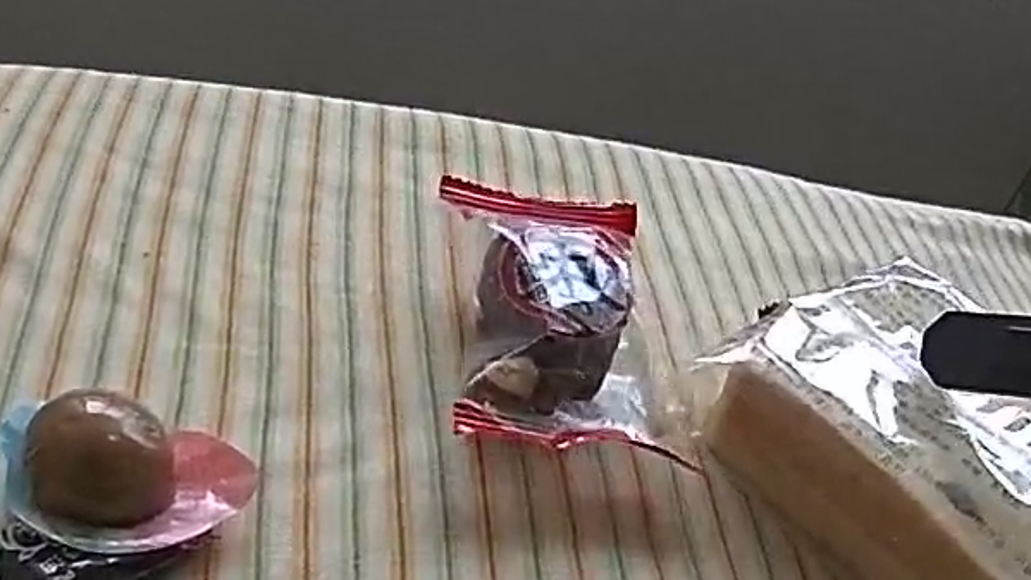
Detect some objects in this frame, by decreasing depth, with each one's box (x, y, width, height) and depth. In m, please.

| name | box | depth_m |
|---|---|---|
| red snack packet | [439, 174, 243, 284] | 0.223 |
| brown chocolate ball | [24, 389, 153, 139] | 0.171 |

